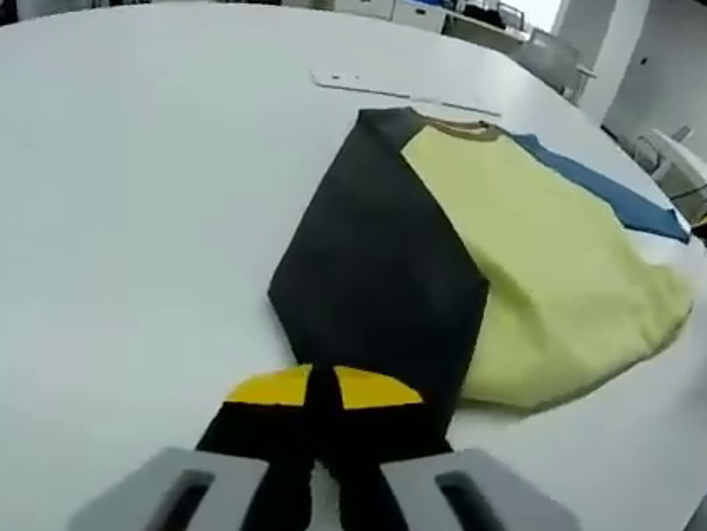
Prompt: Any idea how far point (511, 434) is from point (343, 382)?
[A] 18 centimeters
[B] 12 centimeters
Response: B

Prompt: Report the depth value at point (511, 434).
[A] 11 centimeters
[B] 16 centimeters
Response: B

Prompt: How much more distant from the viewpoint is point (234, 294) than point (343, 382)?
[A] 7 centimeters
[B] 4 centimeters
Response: A

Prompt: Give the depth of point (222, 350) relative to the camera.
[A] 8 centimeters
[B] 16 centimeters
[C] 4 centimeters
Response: B

